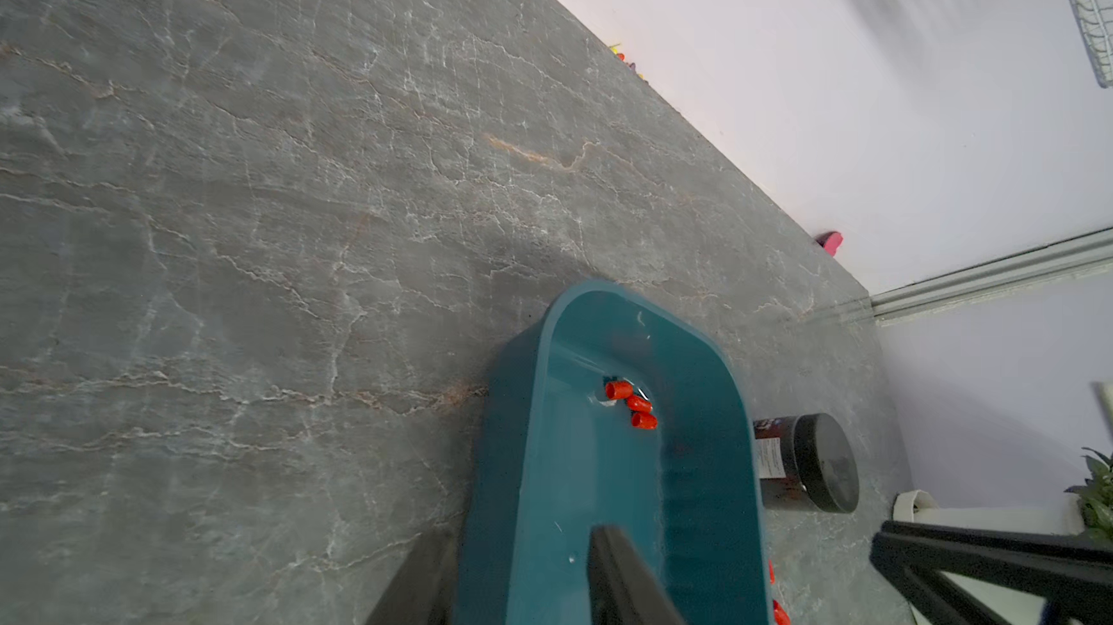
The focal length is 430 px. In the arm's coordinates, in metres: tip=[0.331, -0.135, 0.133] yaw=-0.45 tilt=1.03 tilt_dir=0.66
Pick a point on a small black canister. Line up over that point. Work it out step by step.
Small black canister: pixel (802, 450)
Where the gripper would land: (350, 528)
Offset right in the picture ≈ 0.309 m
Offset up in the picture ≈ 0.043 m
Picture right, in the arm's axes = (cos(yaw), sin(yaw)) = (cos(-0.45), sin(-0.45)) = (0.900, -0.435)
Picture up, in the arm's axes = (-sin(yaw), cos(yaw)) = (0.435, 0.900)
Move = offset right × picture right + offset up × picture up = 0.309 × (0.900, -0.435) + 0.043 × (0.435, 0.900) = (0.297, -0.096) m
Goal = tip + move = (0.331, -0.135) + (0.297, -0.096) = (0.628, -0.231) m
Distance to move = √(0.297² + (-0.096)²) = 0.312 m
Already lined up (within 0.02 m)? 0.312 ≥ 0.02, so no
